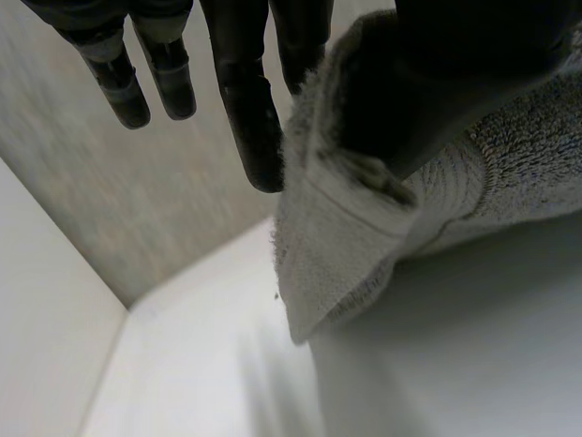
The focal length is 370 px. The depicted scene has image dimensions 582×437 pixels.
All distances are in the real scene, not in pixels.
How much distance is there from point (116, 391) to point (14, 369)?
0.114m

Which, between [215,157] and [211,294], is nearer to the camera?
[211,294]

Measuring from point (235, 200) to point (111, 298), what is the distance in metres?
0.291

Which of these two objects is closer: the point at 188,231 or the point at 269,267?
the point at 269,267

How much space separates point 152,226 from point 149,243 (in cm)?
3.4

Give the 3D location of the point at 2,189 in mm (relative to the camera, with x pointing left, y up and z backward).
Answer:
(444, 44, -558)

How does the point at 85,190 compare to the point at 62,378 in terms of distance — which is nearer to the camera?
the point at 62,378

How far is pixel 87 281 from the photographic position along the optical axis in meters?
0.629

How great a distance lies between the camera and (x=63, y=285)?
55.6cm

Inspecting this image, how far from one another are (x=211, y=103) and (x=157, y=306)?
0.370 m

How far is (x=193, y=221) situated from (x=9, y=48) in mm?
398

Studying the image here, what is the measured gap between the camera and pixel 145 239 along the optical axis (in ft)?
2.272

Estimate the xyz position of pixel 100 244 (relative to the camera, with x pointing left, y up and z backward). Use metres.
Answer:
(0.352, -0.048, -0.675)

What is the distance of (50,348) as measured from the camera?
1.488 feet

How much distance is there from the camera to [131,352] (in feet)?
1.703

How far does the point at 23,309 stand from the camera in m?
0.454

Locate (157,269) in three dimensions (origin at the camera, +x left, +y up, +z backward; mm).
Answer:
(259, -99, -712)

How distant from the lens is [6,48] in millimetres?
573

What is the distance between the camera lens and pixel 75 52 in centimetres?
59.6

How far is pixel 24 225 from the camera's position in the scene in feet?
1.829

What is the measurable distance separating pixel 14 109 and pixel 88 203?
7.35 inches
